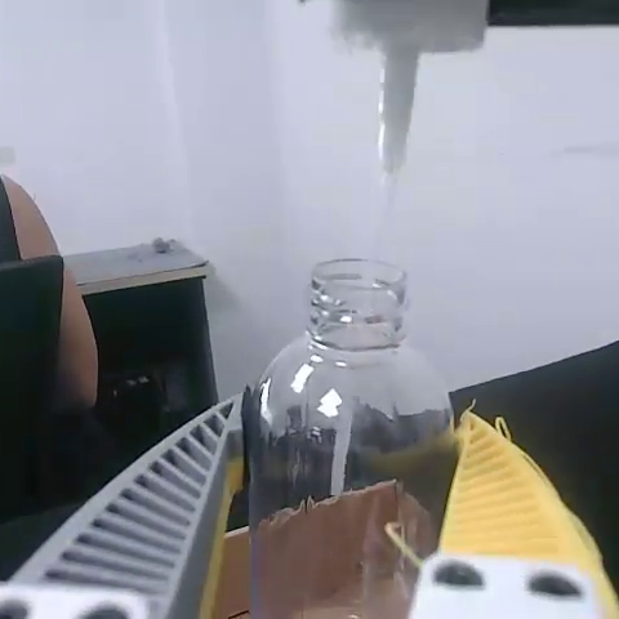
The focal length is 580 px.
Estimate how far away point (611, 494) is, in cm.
42.1
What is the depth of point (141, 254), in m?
1.603
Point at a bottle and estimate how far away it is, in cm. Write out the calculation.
Position in the image: (352, 444)
Edge pixels: (246, 443), (453, 434)
Apparent span = √((453 - 246)² + (443 - 434)²) = 207 px
Actual span ≈ 4.2 cm
Depth = focal length × actual span / apparent span = 580 × 4.2 / 207 = 11.8 cm
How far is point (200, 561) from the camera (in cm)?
9.1
